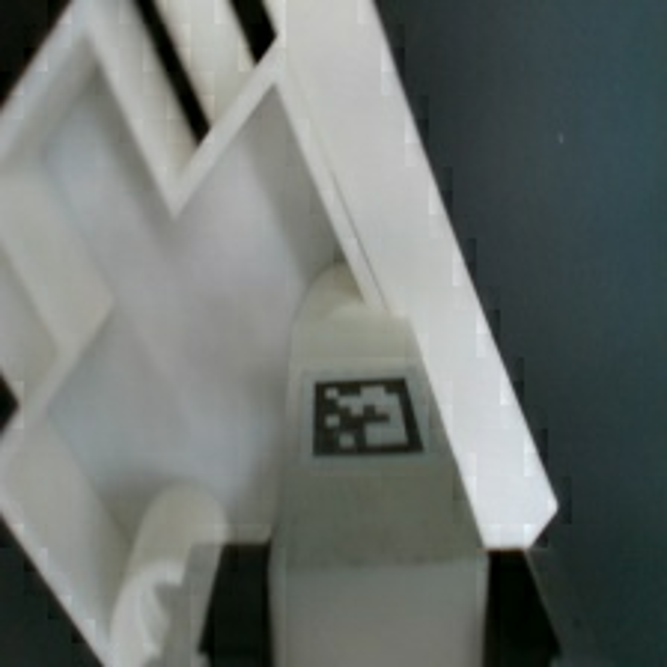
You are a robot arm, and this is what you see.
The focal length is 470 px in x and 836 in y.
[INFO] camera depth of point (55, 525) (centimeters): 13.9
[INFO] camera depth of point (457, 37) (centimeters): 14.1
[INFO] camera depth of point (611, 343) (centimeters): 16.3
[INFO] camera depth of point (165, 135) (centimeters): 12.2
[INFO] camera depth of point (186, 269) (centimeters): 14.7
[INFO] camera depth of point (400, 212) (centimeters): 11.9
